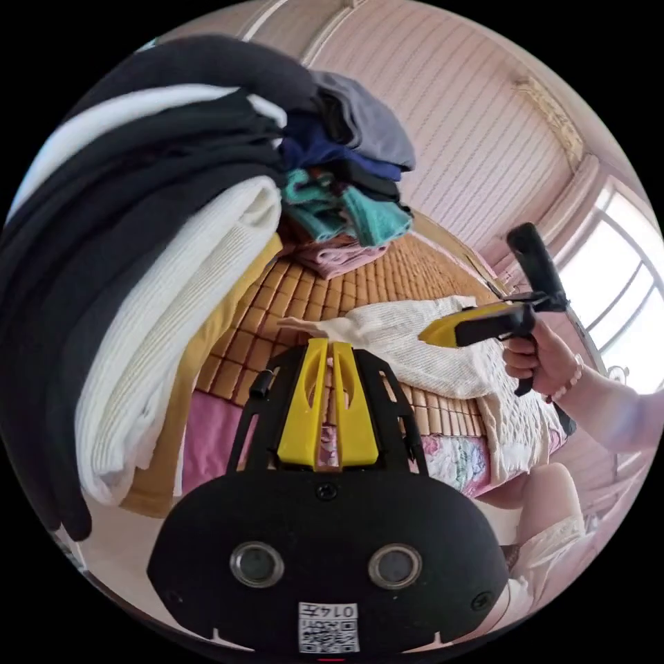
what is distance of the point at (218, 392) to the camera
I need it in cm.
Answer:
The camera is 20.0 cm from the point at (218, 392).
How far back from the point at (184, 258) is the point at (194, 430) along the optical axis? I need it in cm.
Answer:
It's 8.5 cm farther away.
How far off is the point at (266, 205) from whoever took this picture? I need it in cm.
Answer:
It's roughly 15.7 cm from the lens.
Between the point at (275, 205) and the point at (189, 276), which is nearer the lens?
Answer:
The point at (189, 276) is nearer.
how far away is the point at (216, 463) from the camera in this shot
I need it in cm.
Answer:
Approximately 16.2 cm.
